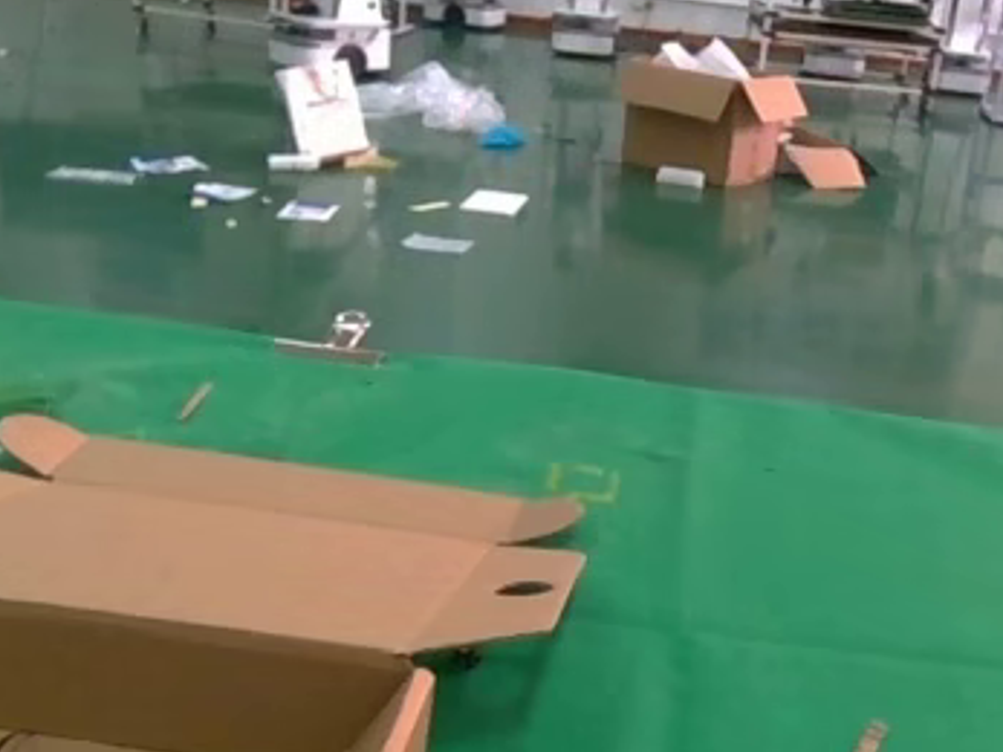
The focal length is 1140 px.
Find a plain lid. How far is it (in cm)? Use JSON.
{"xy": [70, 458], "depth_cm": 58.0}
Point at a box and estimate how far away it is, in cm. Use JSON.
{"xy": [197, 626], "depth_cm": 39.0}
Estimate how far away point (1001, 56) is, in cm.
533.3
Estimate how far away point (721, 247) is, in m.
3.57
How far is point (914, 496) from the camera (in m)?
0.65
